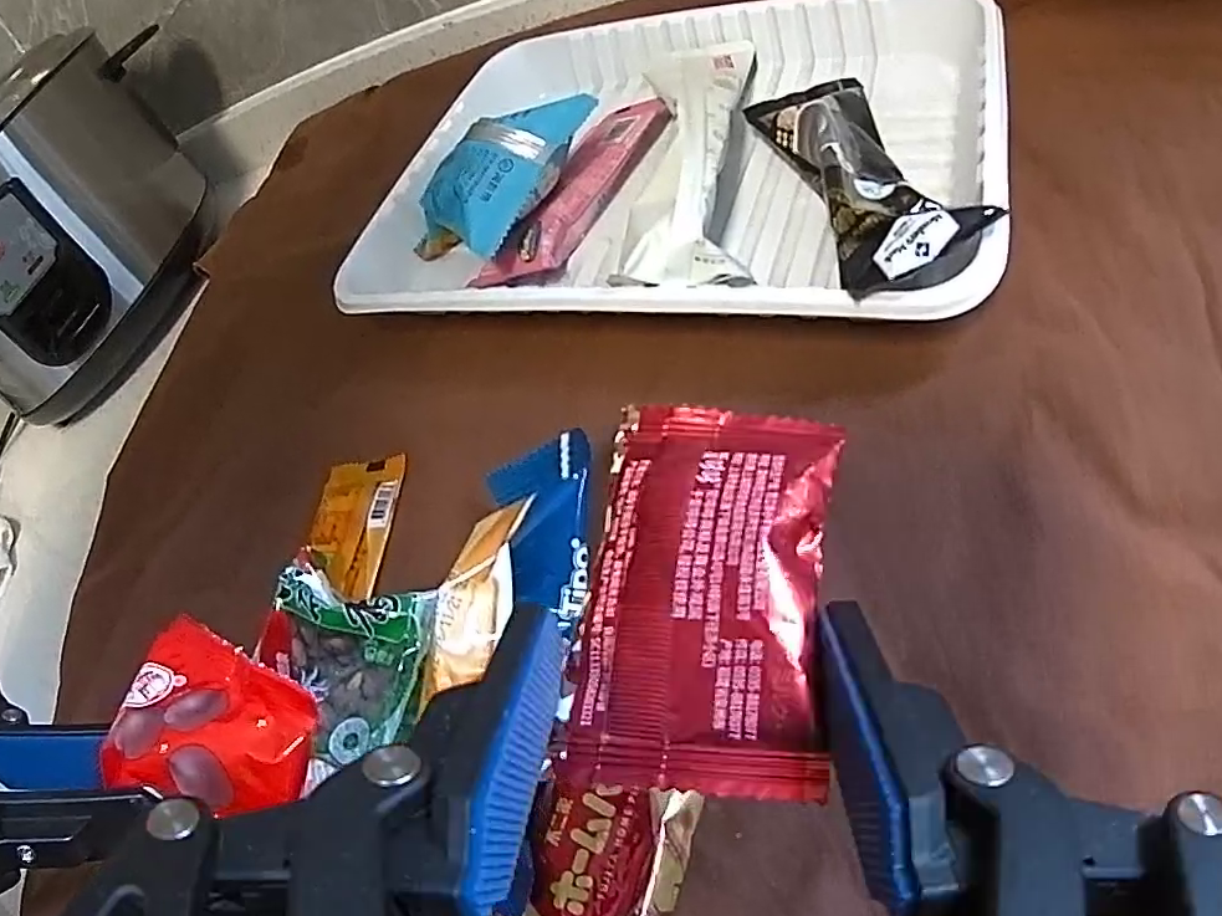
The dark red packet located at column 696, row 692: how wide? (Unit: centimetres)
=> 3.6 centimetres
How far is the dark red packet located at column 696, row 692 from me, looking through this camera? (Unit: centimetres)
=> 11.0 centimetres
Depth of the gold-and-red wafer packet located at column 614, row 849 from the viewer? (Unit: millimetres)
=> 159 millimetres
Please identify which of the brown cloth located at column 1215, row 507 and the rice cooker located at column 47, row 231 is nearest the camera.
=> The brown cloth
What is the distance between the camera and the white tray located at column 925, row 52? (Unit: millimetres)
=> 309 millimetres
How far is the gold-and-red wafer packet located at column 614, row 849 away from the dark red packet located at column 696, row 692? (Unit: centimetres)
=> 7.9 centimetres
